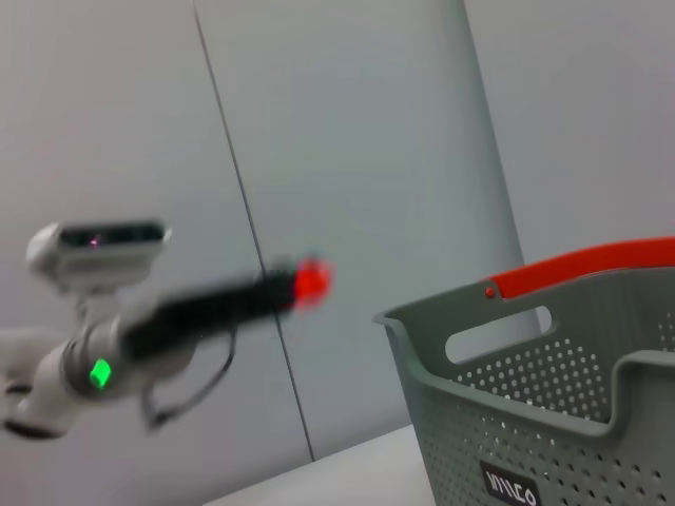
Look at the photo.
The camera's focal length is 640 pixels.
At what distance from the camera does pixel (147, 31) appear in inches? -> 30.2
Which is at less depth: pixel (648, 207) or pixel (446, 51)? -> pixel (648, 207)
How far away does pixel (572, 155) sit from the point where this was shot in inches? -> 29.4
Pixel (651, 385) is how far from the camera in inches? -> 9.8
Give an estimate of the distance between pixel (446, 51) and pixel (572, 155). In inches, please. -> 9.8
